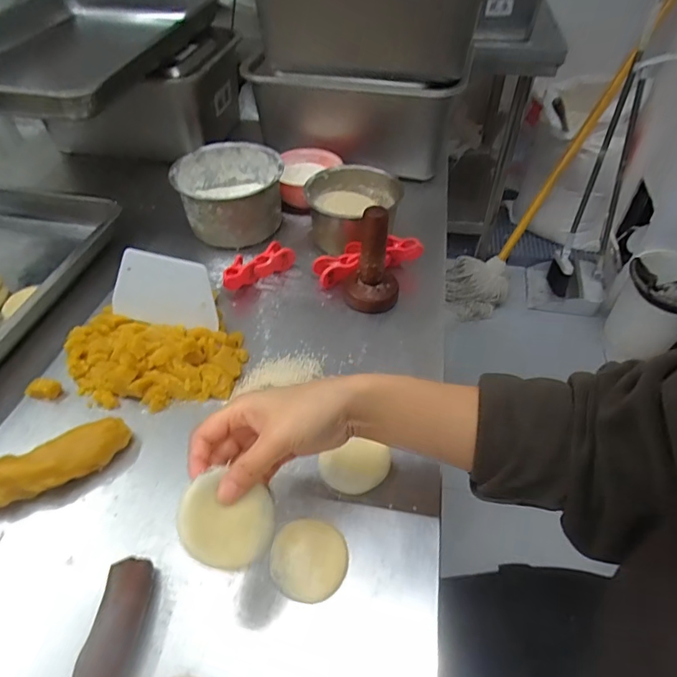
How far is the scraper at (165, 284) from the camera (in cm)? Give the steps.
Edges: (112, 294), (218, 318)
Real span ~ 12.3 cm
Apparent span = sqrt((218 - 112)**2 + (318 - 294)**2) = 109 px
Focal length ~ 480 px
Distance from the camera = focal length * real span / apparent span = 480 * 12.3 / 109 = 54.2 cm
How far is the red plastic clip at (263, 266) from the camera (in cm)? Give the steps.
Edges: (222, 282), (295, 252)
Real span ~ 10.2 cm
Apparent span = sqrt((295 - 222)**2 + (282 - 252)**2) = 79 px
Distance from the camera = focal length * real span / apparent span = 480 * 10.2 / 79 = 62.0 cm
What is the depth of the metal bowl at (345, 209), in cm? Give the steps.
Edges: (304, 192), (403, 192)
Real span ~ 13.8 cm
Apparent span = 403 - 304 = 99 px
Distance from the camera = focal length * real span / apparent span = 480 * 13.8 / 99 = 66.9 cm
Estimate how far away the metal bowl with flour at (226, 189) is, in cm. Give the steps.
Edges: (168, 173), (282, 173)
Real span ~ 16.3 cm
Apparent span = 282 - 168 = 114 px
Distance from the camera = focal length * real span / apparent span = 480 * 16.3 / 114 = 68.6 cm
